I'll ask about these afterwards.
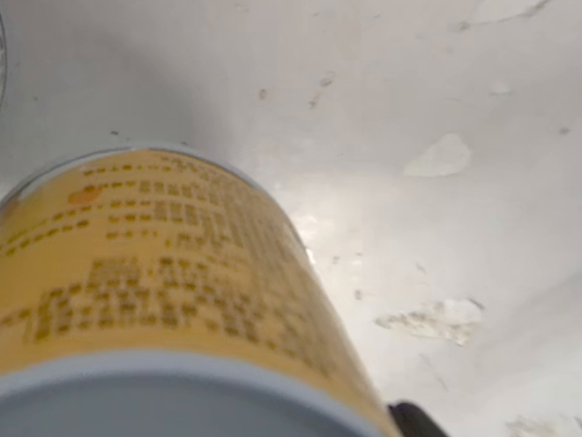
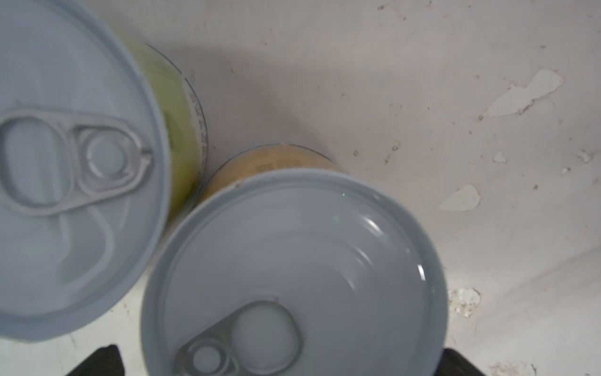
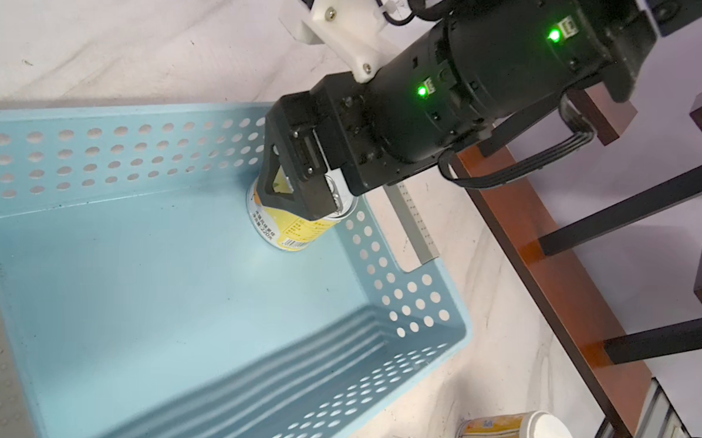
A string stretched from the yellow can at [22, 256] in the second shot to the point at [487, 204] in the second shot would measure 166 millimetres.
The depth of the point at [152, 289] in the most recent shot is 258 millimetres.
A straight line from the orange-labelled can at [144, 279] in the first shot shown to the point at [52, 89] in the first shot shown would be 85 millimetres long.
